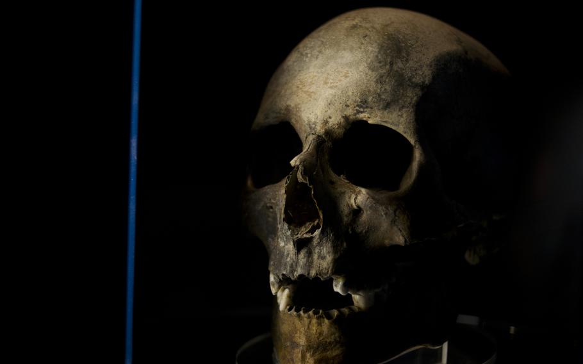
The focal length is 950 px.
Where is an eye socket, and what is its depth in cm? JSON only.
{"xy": [371, 156], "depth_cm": 47.5}
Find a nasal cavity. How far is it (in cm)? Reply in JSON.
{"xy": [300, 208], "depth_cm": 42.8}
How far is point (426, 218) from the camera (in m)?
0.438
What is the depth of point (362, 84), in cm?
44.0
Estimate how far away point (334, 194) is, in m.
0.427
